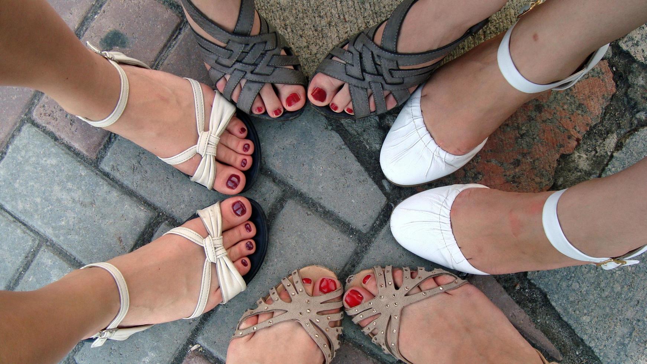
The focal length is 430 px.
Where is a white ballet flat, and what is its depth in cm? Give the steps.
Position in the image: (420, 146)
Opposite edges: (381, 169), (607, 45)
Apparent size = √((607 − 381)² + (169 − 45)²) = 258 px
True size ≈ 25.5 cm
Depth = focal length × true size / apparent size = 430 × 25.5 / 258 = 42.5 cm
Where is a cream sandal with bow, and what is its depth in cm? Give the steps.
Position in the image: (204, 136)
Opposite edges: (87, 44), (259, 169)
Apparent size = √((259 − 87)² + (169 − 44)²) = 213 px
True size ≈ 20.9 cm
Depth = focal length × true size / apparent size = 430 × 20.9 / 213 = 42.2 cm
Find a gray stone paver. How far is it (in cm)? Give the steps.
Position in the image: (279, 261)
Opposite edges: (200, 344), (326, 224)
Apparent size = √((326 − 200)² + (344 − 224)²) = 174 px
True size ≈ 18.5 cm
Depth = focal length × true size / apparent size = 430 × 18.5 / 174 = 45.7 cm
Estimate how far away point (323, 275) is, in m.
0.447
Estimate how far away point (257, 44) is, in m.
0.405
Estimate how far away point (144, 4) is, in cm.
46.4
